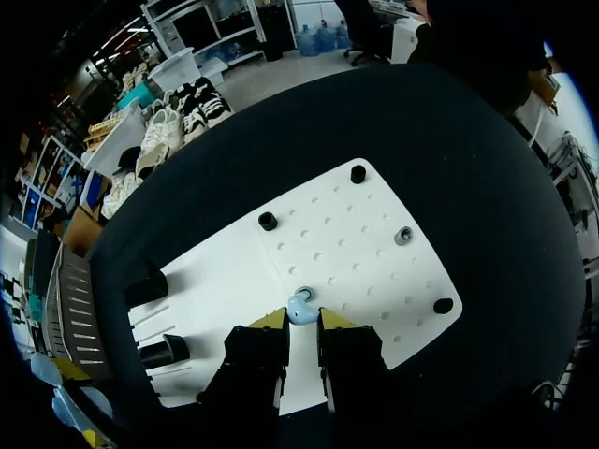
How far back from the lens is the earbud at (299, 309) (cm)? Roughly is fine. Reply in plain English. Looking through the camera, the earbud at (299, 309) is about 9 cm away.
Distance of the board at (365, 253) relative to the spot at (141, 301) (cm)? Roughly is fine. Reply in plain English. In the real scene, the spot at (141, 301) and the board at (365, 253) are separated by 20 cm, point to point.
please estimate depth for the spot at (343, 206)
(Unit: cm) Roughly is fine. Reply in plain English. The spot at (343, 206) is at a depth of 15 cm.
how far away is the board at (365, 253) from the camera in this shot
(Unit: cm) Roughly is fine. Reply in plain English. The distance from the camera to the board at (365, 253) is 14 cm.
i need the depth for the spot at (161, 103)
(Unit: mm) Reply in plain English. Along the camera's viewing axis, the spot at (161, 103) is 669 mm out.
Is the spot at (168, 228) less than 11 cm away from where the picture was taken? No.
